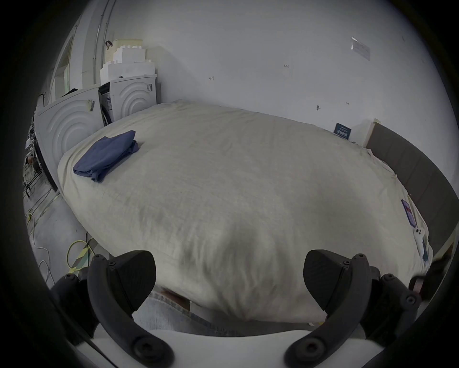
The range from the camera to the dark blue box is 895 mm.
